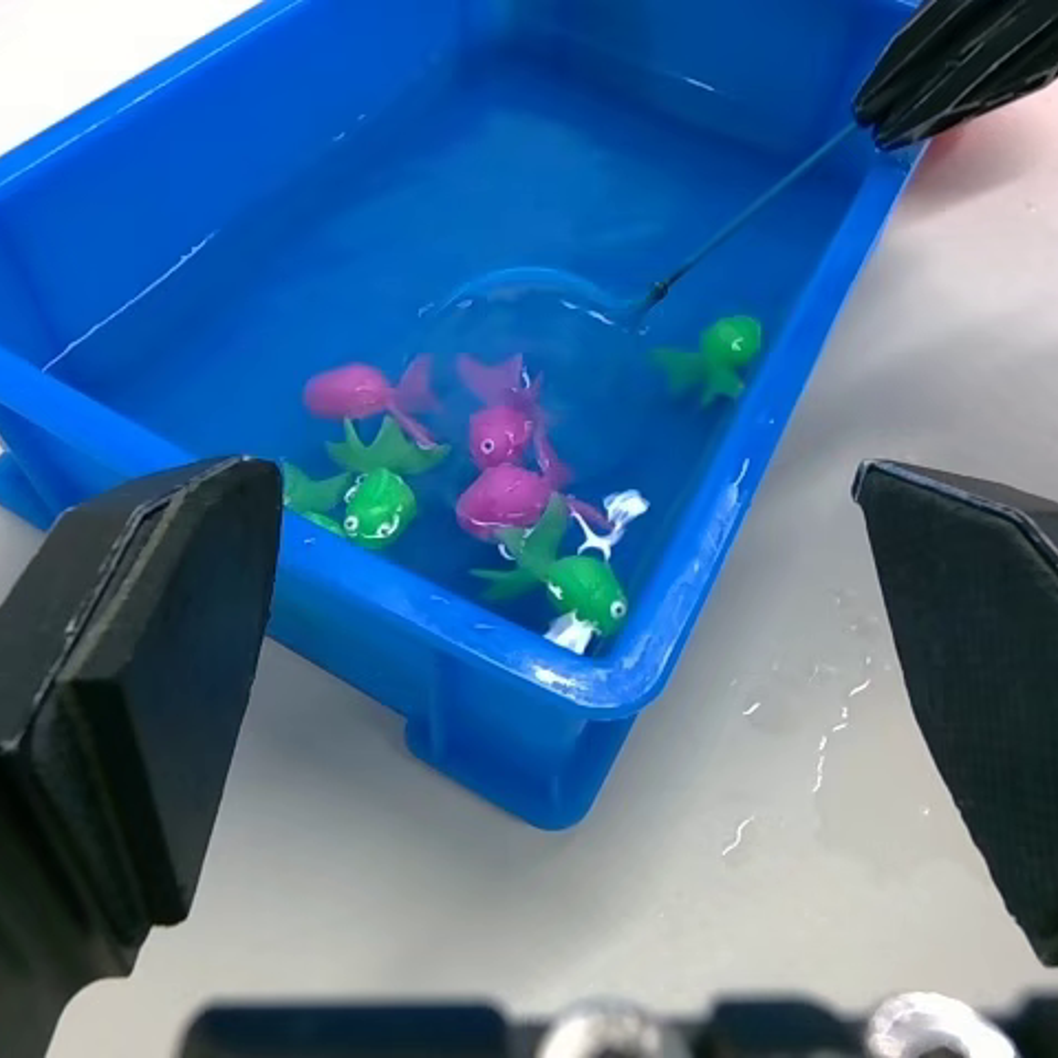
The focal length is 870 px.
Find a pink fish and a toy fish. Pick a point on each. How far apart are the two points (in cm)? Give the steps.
Pink fish: pixel (353, 391), depth ≈ 24.0 cm
Toy fish: pixel (730, 342), depth ≈ 26.1 cm
Offset across the image ≈ 11.2 cm
Depth offset = 26.1 − 24.0 = 2.1 cm
Total distance = √(offset across the image² + depth offset²) = √(11.2² + 2.1²) = 11.4 cm
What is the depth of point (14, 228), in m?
0.207
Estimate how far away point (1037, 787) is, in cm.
6.9
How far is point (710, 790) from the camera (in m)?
0.224
